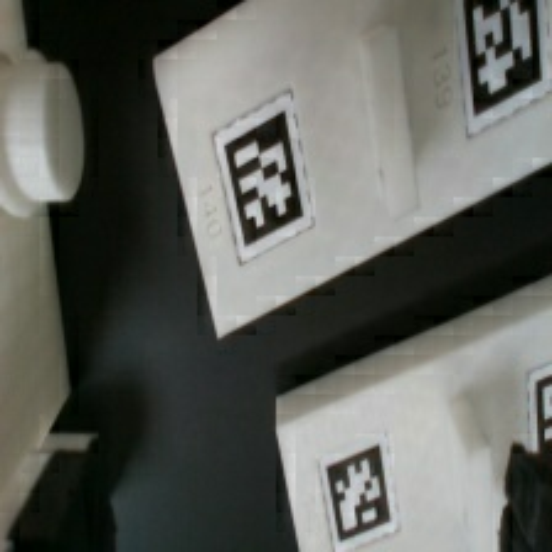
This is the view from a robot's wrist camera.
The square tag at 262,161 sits 122 millimeters from the camera.
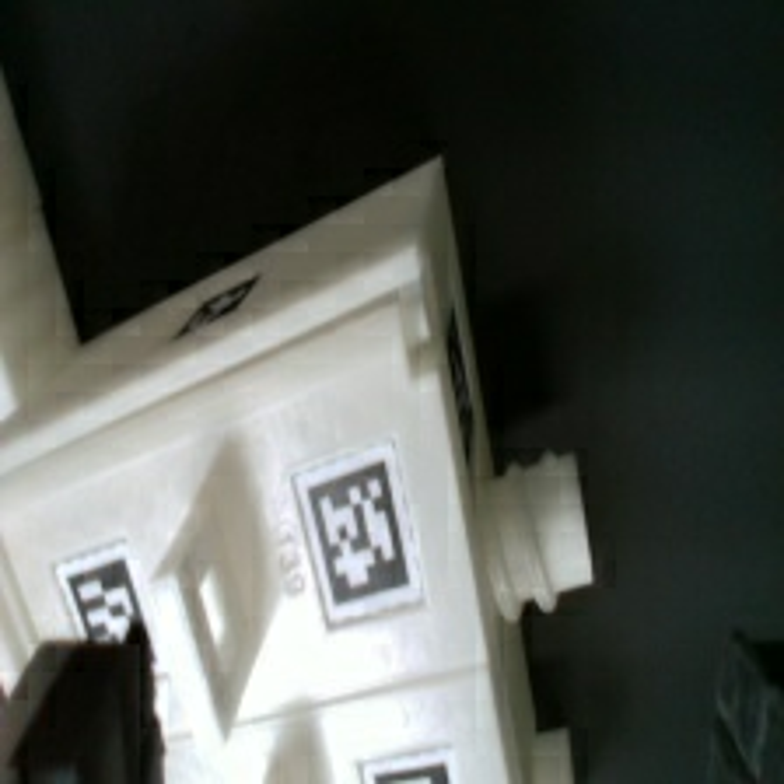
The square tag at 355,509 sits 131 millimeters from the camera.
